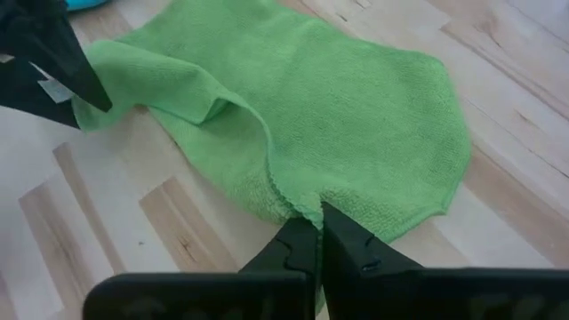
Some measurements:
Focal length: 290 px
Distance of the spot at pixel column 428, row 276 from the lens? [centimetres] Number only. 3.7
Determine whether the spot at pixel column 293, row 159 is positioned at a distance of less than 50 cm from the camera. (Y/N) Y
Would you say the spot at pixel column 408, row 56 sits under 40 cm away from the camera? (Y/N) Y
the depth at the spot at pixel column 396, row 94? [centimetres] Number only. 25.7
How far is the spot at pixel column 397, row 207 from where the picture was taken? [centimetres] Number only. 21.8
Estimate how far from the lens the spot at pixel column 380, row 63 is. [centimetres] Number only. 27.0
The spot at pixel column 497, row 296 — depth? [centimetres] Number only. 3.5
